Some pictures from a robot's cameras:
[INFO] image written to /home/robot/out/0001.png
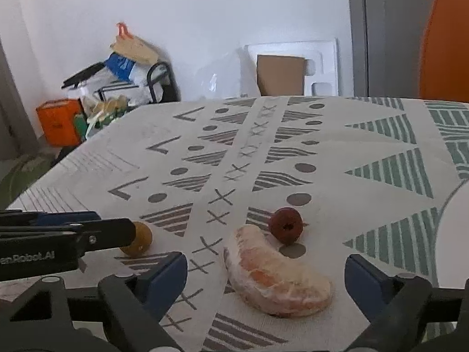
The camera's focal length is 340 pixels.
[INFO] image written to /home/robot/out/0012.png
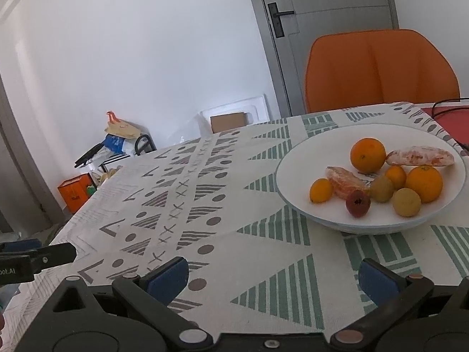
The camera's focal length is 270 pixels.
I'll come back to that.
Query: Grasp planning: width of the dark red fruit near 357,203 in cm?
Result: 2.5 cm
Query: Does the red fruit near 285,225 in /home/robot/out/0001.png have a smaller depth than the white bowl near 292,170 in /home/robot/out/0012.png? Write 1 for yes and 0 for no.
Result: 1
